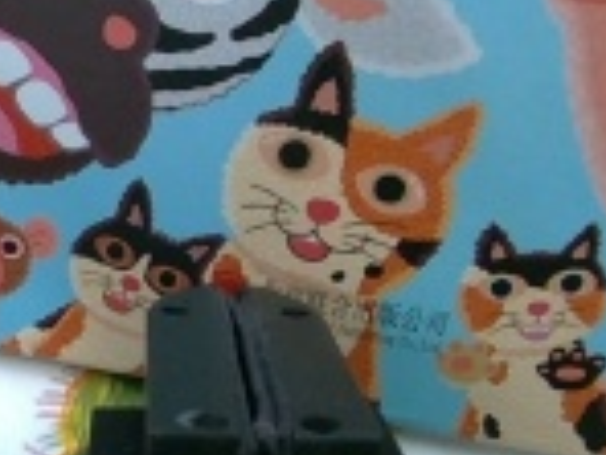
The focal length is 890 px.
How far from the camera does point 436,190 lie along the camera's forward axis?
9.1cm

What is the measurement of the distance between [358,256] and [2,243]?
0.039m

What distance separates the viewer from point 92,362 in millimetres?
96

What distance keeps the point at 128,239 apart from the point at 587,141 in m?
0.046

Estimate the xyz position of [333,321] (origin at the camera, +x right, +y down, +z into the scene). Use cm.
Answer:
(0.3, 1.0, 9.7)

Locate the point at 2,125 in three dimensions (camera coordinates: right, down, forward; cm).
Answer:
(-3.1, -1.1, 9.0)

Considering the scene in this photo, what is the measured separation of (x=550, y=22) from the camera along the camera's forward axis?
0.280 ft

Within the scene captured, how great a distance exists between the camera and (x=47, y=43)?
0.086 m

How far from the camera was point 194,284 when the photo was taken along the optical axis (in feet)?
0.316

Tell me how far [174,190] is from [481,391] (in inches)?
1.52

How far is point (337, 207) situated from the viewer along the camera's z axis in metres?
0.092

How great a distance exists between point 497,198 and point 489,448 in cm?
2.9

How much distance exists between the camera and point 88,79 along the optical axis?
3.45 inches

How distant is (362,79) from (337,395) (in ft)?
0.099

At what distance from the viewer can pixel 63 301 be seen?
9.6 cm

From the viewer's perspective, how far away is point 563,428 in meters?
0.098

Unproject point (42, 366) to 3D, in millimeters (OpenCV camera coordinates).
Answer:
(-29, 16, 97)
